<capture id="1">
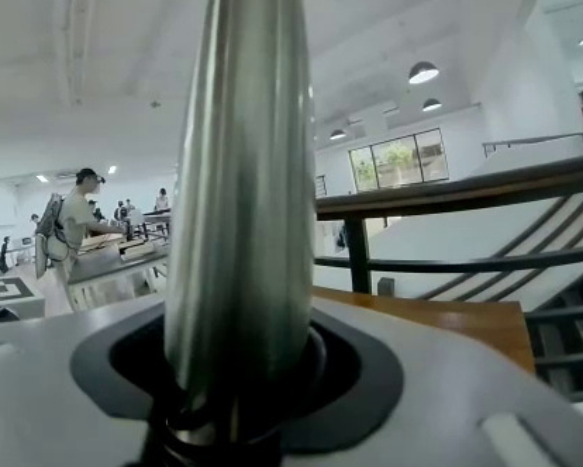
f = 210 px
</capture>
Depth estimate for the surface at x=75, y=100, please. 204 centimetres
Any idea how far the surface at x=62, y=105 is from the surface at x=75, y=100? 34 centimetres
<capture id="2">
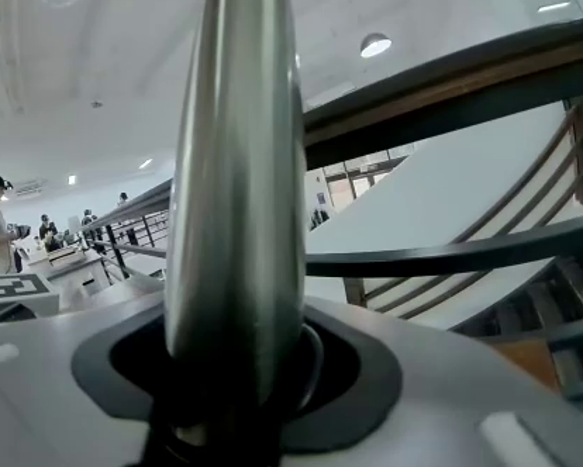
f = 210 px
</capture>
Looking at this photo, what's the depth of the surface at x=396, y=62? 413 centimetres
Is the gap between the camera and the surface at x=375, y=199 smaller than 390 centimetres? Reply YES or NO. YES
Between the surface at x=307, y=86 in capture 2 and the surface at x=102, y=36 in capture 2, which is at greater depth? the surface at x=307, y=86 in capture 2
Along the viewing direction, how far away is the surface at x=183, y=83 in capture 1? 311 centimetres
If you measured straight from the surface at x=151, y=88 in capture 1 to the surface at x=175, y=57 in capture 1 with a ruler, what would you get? 98 centimetres
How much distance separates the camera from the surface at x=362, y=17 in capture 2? 273 centimetres
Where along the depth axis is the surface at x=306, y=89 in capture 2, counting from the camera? 504 centimetres
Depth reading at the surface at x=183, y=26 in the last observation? 197 centimetres
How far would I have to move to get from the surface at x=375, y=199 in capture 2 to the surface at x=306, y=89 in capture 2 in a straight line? 493 centimetres
